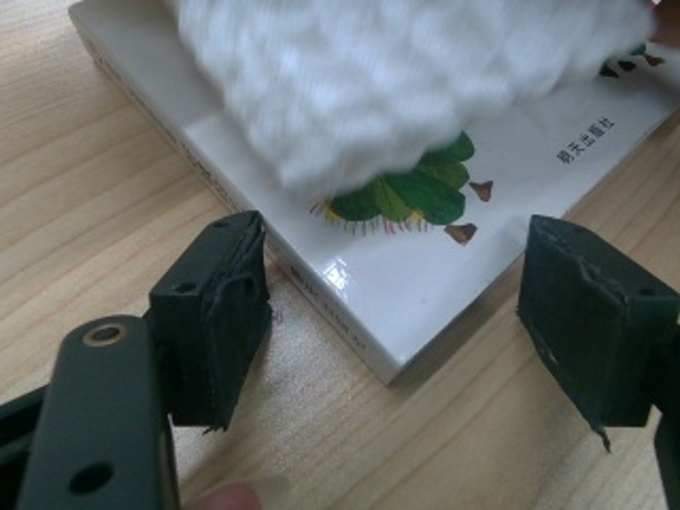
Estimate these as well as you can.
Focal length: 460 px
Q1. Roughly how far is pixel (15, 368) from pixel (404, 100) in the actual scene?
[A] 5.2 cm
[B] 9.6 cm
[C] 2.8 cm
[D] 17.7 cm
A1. B

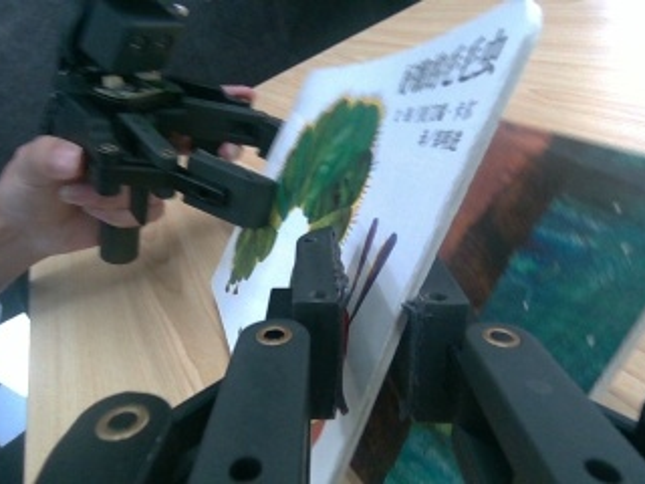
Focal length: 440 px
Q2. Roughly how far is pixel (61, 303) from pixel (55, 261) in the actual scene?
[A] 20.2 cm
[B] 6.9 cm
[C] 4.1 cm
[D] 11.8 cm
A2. B

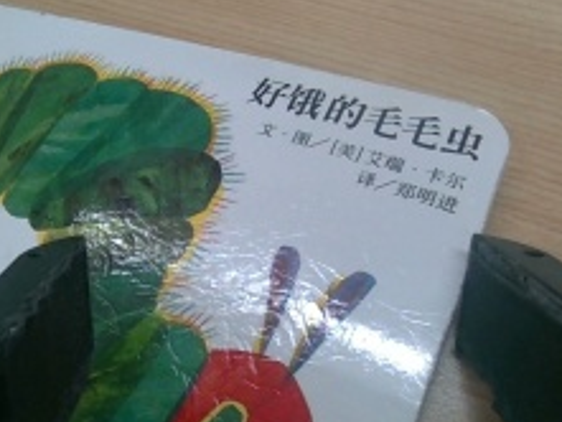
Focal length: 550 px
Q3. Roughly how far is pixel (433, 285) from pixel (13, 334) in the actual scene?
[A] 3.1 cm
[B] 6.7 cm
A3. B

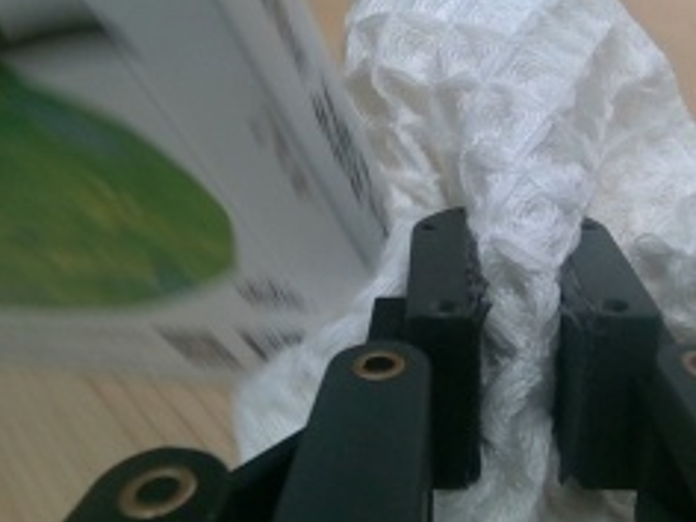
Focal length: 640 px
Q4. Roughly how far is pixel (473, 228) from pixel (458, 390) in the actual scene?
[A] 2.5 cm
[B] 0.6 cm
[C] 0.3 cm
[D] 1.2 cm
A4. A

